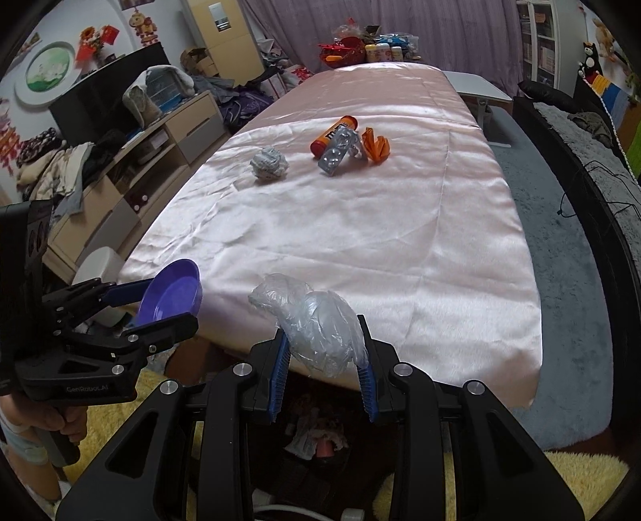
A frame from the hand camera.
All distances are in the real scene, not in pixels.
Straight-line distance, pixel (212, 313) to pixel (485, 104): 128.1 cm.
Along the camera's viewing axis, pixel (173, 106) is 125.4 cm out.
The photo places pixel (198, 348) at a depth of 65.7 cm.
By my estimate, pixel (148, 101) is 103.8 cm from the camera.
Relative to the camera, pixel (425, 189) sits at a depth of 24.3 cm.
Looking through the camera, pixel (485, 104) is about 75.9 cm away.
